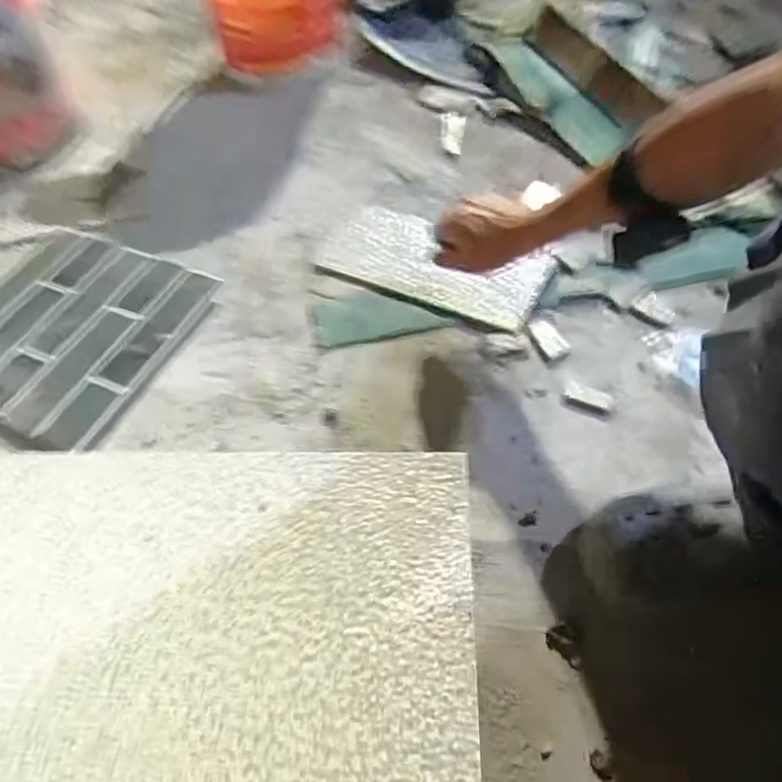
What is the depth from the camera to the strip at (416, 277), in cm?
78.6
